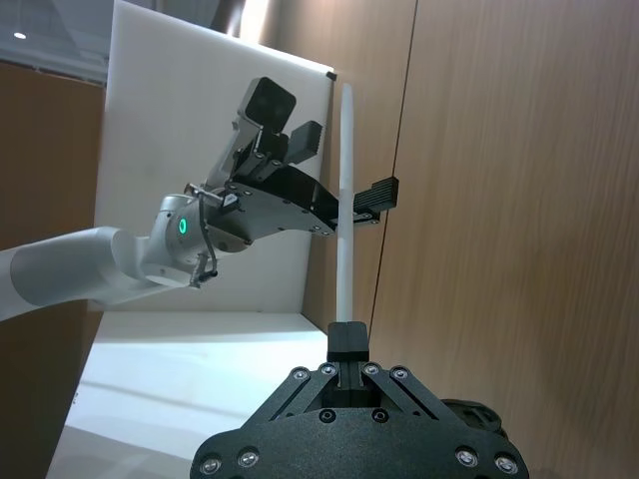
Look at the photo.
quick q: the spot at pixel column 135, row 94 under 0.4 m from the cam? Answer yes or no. No
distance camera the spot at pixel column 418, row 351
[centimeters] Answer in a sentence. The distance between the lens and the spot at pixel column 418, row 351 is 65.6 cm.
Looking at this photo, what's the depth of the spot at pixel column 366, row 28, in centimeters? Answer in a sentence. From the lens, the spot at pixel column 366, row 28 is about 91.3 cm away.
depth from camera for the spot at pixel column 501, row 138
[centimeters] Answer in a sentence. The spot at pixel column 501, row 138 has a depth from the camera of 53.3 cm.
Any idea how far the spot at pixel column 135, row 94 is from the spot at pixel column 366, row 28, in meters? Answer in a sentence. From the spot at pixel column 135, row 94 to the spot at pixel column 366, row 28 it is 0.551 m.
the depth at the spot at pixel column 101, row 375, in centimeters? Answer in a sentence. Relative to the camera, the spot at pixel column 101, row 375 sits at a depth of 63.2 cm.
